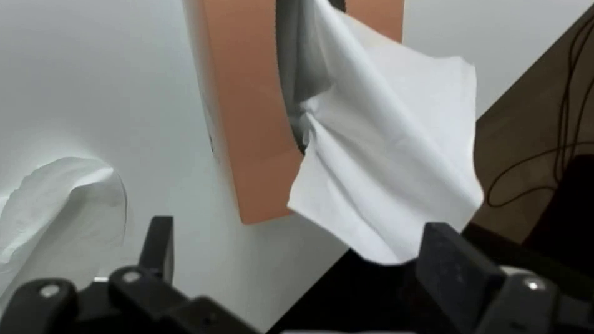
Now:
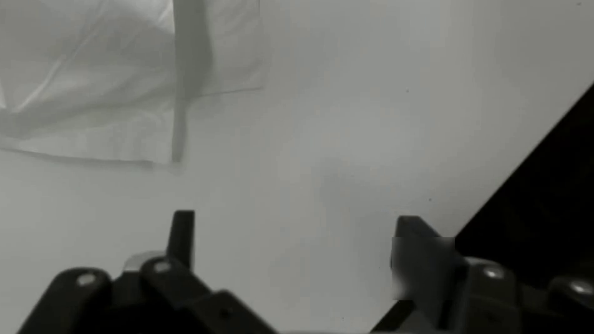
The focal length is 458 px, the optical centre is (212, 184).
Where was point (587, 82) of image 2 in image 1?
[298, 294]
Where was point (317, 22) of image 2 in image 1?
hidden
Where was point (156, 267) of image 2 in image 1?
on the gripper
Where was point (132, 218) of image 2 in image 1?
out of view
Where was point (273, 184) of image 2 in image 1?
out of view
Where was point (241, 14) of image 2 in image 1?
[109, 243]
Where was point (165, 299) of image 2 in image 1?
on the gripper
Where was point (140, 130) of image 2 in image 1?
hidden
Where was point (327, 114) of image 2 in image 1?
hidden
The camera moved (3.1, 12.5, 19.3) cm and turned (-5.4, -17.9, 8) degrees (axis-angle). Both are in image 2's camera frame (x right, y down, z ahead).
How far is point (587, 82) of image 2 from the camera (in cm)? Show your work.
Match in image 1: (298, 294)
Lens distortion: small
Without the rotation = (298, 294) rotated by (5.4, 17.9, -8) degrees = (471, 235)
Parallax in y = 235 - 82 = 153 px
Pixels from centre = 235 - 184 = 51 px
Depth = (focal length · move down - pixels from centre · move ahead) / parallax = (458 · 12.5 - 51 · 19.3) / 153 = (5725 - 984.3) / 153 = 4740.7 / 153 = 31.0 cm
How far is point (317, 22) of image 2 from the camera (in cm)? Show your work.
Match in image 1: hidden, so can't triangulate
Estimated depth ≈ 28.7 cm
